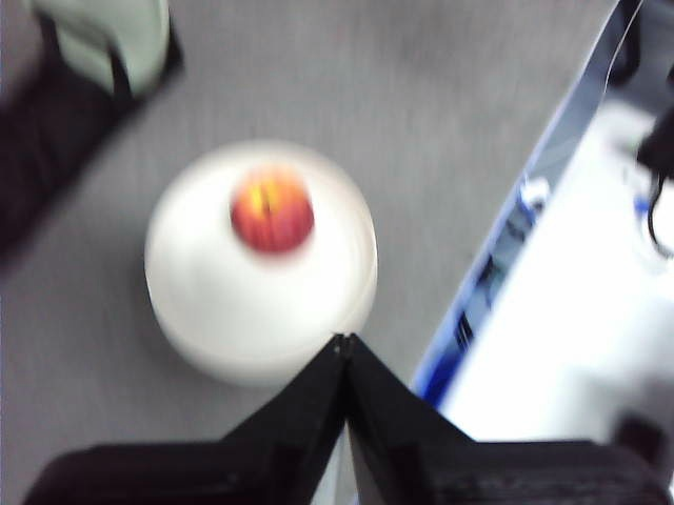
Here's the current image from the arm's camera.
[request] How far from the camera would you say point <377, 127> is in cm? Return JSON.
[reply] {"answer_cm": 51.0}
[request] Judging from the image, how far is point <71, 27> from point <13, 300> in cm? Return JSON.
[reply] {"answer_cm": 26.2}
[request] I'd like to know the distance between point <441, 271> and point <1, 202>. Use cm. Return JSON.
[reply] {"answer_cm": 41.2}
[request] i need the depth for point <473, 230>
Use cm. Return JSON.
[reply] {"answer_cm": 46.5}
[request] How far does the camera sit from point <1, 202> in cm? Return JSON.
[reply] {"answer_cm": 44.2}
